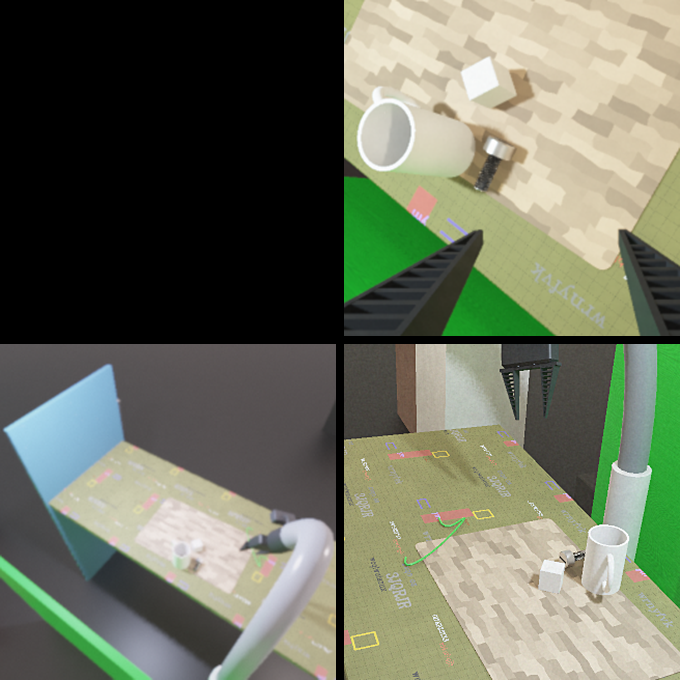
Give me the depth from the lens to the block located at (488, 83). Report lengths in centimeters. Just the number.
39.5
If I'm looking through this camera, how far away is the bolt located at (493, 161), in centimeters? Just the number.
40.7
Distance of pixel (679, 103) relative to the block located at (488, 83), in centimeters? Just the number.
18.4
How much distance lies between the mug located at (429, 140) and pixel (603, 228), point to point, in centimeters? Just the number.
18.4
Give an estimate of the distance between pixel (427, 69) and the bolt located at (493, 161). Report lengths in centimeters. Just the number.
15.6
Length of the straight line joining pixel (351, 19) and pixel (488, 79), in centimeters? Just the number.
26.5
